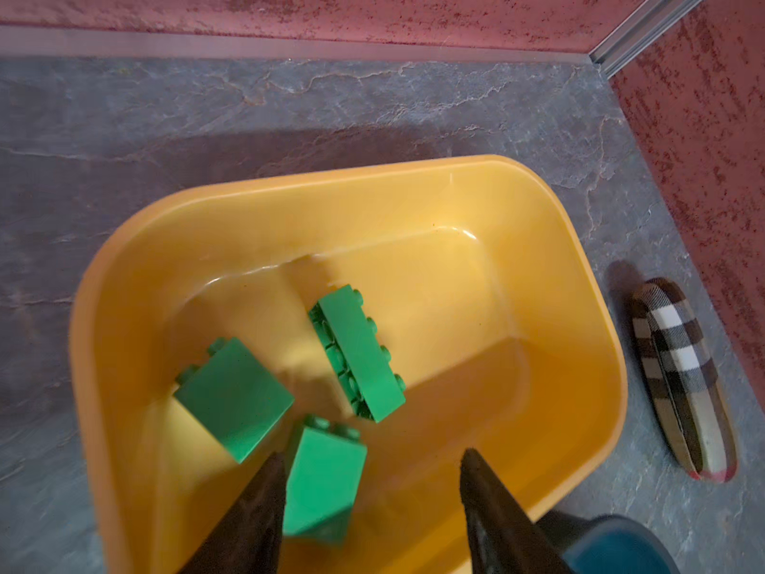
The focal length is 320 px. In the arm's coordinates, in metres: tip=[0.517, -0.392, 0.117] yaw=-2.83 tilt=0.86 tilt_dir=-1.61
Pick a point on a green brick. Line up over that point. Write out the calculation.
Green brick: pixel (229, 391)
Going straight down, the gripper lands at: (329, 444)
Gap right in the picture ~ -0.044 m
Gap up in the picture ~ 0.021 m
Picture right, in the arm's axes = (cos(yaw), sin(yaw)) = (cos(-2.83), sin(-2.83)) = (-0.952, -0.307)
Picture up, in the arm's axes = (-sin(yaw), cos(yaw)) = (0.307, -0.952)
Move = gap right * picture right + gap up * picture up = -0.044 * (-0.952, -0.307) + 0.021 * (0.307, -0.952) = (0.048, -0.006) m
New position = tip + move = (0.517, -0.392) + (0.048, -0.006) = (0.565, -0.398) m
Length of the move = sqrt(0.048**2 + (-0.006)**2) = 0.048 m
Lined up to begin with (within 0.02 m)? 0.048 >= 0.02, so no
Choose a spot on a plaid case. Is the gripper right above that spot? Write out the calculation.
Plaid case: pixel (678, 365)
Going straight down, the gripper lands at: (329, 444)
Gap right in the picture ~ 0.290 m
Gap up in the picture ~ 0.040 m
Picture right, in the arm's axes = (cos(yaw), sin(yaw)) = (cos(-2.83), sin(-2.83)) = (-0.952, -0.307)
Picture up, in the arm's axes = (-sin(yaw), cos(yaw)) = (0.307, -0.952)
Move = gap right * picture right + gap up * picture up = 0.290 * (-0.952, -0.307) + 0.040 * (0.307, -0.952) = (-0.264, -0.127) m
New position = tip + move = (0.517, -0.392) + (-0.264, -0.127) = (0.253, -0.519) m
Length of the move = sqrt((-0.264)**2 + (-0.127)**2) = 0.293 m
Lined up (within 0.02 m)? 0.293 >= 0.02, so no
